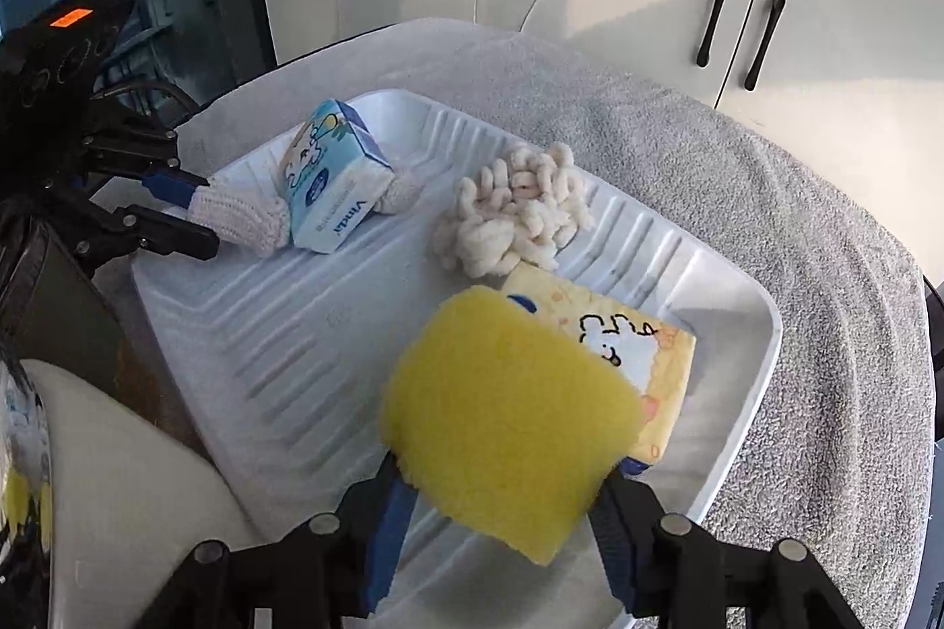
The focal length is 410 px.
<question>Taking the tray located at (281, 351) as the fixed target, in which direction, right or left, must the yellow tissue pack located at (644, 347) travel within the frame?
Options: right | left</question>
<answer>left</answer>
<question>What horizontal direction, left or right, takes the yellow sponge to the tray located at (281, 351) in this picture?
Options: left | right</question>
<answer>left</answer>
<question>Does the yellow sponge come in wider than 40 mm?
Options: No | Yes</question>
<answer>Yes</answer>
<question>Would getting the tray located at (281, 351) to the yellow sponge involve moving it closer to the camera or farther from the camera?
Options: closer | farther</question>
<answer>closer</answer>
